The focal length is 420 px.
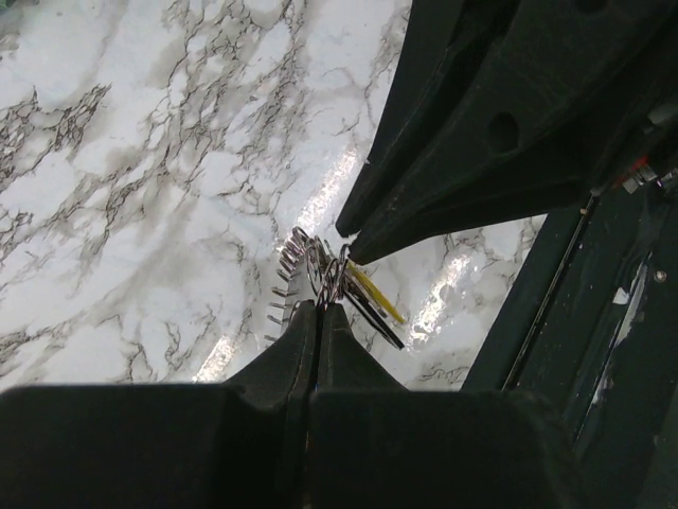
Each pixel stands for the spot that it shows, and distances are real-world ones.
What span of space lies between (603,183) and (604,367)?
0.944 ft

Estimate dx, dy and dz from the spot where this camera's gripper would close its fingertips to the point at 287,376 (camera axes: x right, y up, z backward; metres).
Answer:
(-0.004, -0.004, 0.067)

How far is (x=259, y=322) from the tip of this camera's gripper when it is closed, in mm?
179

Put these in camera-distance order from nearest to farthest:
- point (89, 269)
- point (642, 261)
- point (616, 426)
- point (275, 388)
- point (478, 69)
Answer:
point (275, 388) < point (478, 69) < point (89, 269) < point (616, 426) < point (642, 261)

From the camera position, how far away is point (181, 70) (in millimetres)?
356

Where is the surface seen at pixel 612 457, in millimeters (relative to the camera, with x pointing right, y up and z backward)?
(216, -157, -326)

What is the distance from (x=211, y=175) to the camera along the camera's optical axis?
0.34m

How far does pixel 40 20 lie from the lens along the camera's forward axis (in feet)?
1.15

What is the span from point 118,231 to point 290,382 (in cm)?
29.2

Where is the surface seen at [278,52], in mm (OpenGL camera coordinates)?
(-58, 187, -372)

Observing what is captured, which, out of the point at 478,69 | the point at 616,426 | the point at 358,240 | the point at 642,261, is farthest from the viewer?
the point at 642,261

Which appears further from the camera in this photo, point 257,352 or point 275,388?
point 257,352

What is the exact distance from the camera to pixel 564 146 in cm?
11.3

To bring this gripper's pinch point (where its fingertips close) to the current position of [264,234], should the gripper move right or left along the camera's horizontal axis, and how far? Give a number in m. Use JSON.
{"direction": "left", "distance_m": 0.056}

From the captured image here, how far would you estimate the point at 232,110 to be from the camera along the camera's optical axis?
13.92 inches

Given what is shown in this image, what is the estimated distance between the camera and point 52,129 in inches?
12.96

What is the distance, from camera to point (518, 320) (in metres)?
0.35

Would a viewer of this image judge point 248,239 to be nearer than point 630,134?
No

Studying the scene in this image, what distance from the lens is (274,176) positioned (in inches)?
13.59

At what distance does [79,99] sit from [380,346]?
31.7cm

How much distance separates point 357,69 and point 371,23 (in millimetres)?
54

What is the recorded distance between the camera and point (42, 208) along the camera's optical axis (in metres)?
0.31

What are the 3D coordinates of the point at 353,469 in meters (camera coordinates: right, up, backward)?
(0.001, -0.015, -0.030)

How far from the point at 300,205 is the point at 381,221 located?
0.708 ft

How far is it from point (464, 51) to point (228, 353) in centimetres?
26.9

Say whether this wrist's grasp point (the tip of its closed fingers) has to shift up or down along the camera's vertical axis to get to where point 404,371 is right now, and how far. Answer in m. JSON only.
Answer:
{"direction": "down", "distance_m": 0.068}

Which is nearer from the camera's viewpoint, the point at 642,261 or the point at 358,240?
the point at 358,240
